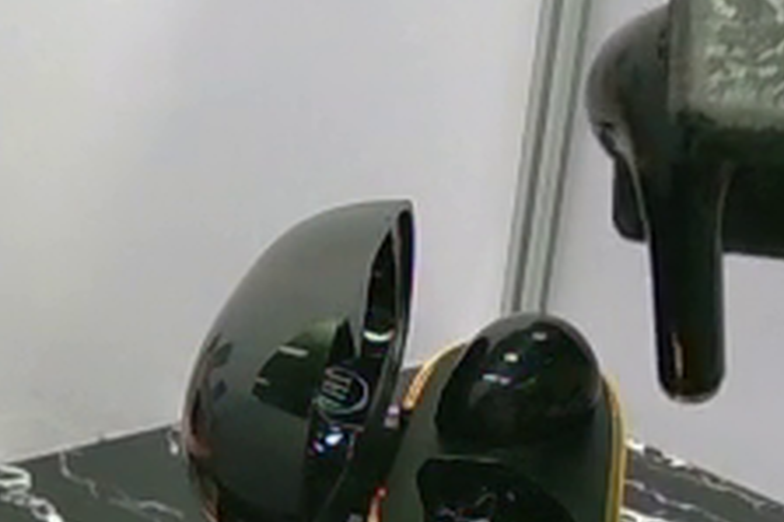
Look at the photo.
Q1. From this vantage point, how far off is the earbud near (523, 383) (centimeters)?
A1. 13.3 cm

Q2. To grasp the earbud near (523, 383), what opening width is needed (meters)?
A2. 0.015 m

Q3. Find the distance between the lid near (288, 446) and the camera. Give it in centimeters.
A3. 11.6 cm

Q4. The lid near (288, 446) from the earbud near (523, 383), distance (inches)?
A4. 1.1 in

